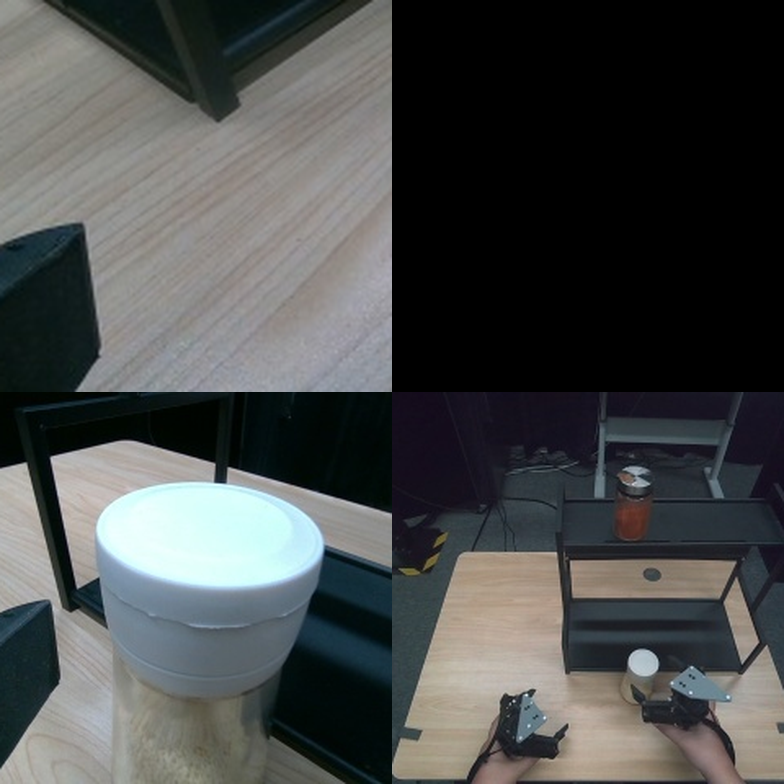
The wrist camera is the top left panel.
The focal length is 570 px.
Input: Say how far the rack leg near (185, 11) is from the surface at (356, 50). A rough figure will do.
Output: 6 centimeters
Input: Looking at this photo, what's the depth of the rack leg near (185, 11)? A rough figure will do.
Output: 16 centimeters
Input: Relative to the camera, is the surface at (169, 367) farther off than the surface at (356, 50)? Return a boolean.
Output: false
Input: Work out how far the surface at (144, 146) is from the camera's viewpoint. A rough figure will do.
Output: 19 centimeters
